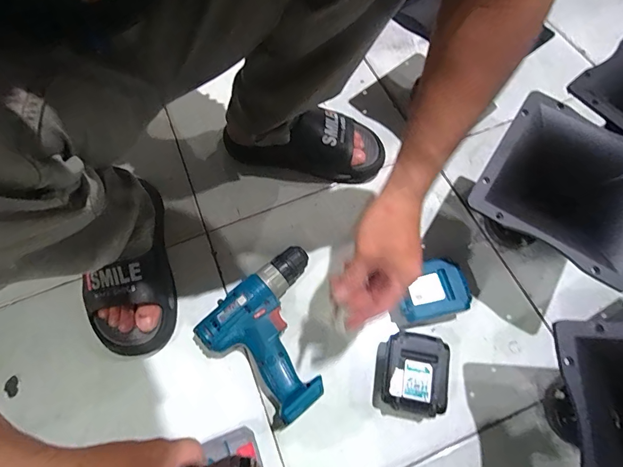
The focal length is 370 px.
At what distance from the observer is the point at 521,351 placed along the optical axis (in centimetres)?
50.5

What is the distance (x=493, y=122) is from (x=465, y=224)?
23.0cm

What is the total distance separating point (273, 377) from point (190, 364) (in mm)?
125

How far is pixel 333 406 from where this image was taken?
48.8 cm

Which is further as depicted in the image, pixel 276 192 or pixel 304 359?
pixel 276 192

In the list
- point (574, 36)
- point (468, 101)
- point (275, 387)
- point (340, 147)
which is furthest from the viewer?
point (574, 36)

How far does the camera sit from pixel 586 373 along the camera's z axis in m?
0.352

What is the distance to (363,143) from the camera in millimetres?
606

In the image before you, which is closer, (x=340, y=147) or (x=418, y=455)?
(x=418, y=455)

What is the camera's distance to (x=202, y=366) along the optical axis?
1.629ft

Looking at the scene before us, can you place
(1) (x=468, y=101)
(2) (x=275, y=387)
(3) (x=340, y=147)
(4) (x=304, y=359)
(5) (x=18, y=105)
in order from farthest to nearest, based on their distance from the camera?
(3) (x=340, y=147), (4) (x=304, y=359), (2) (x=275, y=387), (1) (x=468, y=101), (5) (x=18, y=105)

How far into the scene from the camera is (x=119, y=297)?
47.4 centimetres

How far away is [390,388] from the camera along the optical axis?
445mm

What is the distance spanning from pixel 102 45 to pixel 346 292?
31.5cm

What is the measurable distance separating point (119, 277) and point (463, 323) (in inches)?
18.65

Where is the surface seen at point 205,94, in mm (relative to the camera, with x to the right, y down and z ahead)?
(-206, -269, 702)

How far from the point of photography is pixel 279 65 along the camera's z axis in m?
0.430

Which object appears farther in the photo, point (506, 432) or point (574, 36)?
point (574, 36)

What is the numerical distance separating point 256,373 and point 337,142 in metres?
0.358

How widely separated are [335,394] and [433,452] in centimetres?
13.5

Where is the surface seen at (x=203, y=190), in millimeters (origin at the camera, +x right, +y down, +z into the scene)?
(-184, -73, 613)

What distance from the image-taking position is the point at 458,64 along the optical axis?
0.286 meters

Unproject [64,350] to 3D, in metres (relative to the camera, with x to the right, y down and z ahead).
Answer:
(-0.353, 0.166, 0.512)
